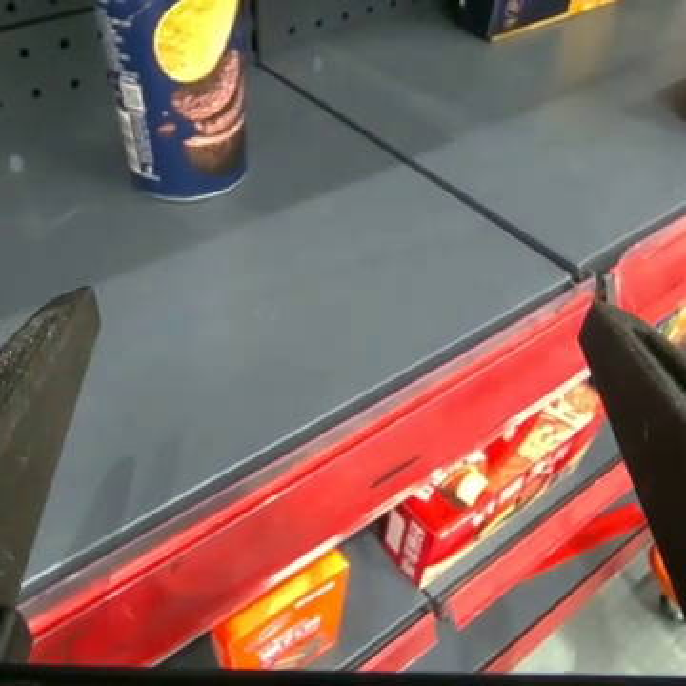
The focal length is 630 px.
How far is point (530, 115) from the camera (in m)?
0.356
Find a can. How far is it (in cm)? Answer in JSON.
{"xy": [172, 39], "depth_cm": 24.9}
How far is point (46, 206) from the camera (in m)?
0.295
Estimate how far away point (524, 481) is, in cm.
57.9
